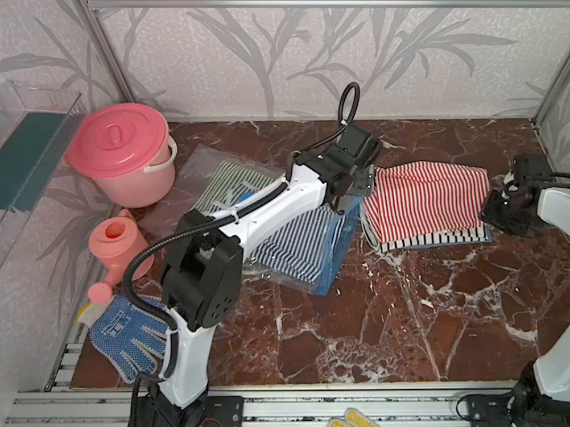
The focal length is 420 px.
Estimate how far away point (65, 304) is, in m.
0.924
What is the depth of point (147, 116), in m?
0.977
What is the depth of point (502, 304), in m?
0.883
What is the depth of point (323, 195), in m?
0.637
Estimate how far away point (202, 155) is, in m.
1.148
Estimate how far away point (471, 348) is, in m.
0.837
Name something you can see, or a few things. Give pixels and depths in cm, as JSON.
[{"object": "black white striped garment", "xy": [478, 235], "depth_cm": 97.0}, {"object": "pink bucket with lid", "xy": [128, 153], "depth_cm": 91.0}]
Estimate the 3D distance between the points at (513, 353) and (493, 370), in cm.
5.9
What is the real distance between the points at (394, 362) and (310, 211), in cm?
40.5
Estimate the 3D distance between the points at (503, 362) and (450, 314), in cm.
12.7
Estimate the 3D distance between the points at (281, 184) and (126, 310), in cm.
53.3
